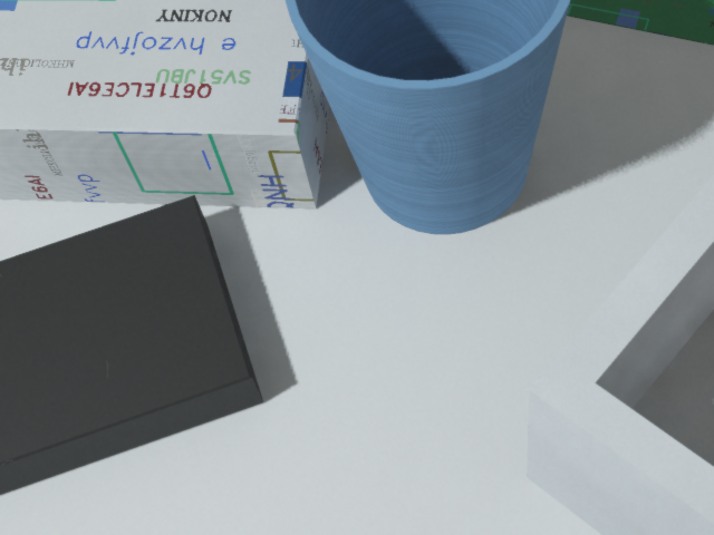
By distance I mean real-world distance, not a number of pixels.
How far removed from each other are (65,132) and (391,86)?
14.0 centimetres

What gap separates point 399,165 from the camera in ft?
1.334

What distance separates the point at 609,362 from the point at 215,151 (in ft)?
0.553

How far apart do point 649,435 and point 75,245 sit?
220 mm

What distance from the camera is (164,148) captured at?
1.444 feet

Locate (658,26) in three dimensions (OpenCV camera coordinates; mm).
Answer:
(121, -96, 489)

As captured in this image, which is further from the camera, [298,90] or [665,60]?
[665,60]

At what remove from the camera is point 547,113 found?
476 millimetres

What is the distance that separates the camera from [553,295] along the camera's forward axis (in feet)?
1.438

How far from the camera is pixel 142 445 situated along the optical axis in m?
0.428

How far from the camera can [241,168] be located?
447 millimetres

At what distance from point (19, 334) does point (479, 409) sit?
16.2cm

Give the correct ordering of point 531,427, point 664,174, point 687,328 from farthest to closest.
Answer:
1. point 664,174
2. point 687,328
3. point 531,427

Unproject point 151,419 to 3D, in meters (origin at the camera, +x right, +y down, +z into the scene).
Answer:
(-0.069, 0.051, 0.413)

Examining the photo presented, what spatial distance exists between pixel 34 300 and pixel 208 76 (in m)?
0.101

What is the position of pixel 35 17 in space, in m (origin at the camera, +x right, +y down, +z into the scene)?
(-0.122, -0.095, 0.463)

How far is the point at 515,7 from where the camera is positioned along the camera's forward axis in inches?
16.71

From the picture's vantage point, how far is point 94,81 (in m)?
0.445

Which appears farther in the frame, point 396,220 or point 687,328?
point 396,220

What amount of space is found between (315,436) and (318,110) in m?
0.125

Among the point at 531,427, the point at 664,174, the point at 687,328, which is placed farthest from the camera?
the point at 664,174

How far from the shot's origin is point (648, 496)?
1.108ft
